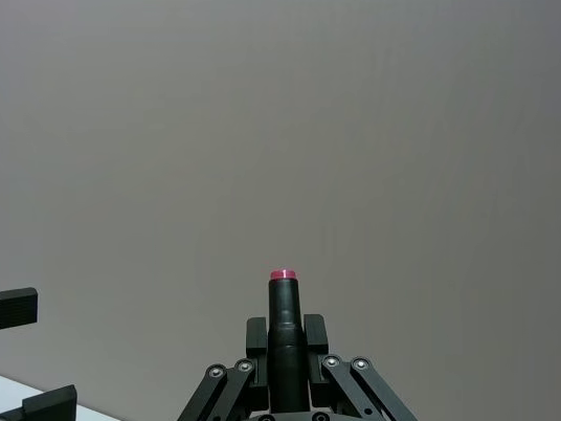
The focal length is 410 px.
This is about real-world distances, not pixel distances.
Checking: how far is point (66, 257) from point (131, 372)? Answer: 13.5 centimetres
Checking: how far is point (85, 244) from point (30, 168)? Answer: 10.4 centimetres
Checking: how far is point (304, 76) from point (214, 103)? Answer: 8.3 centimetres
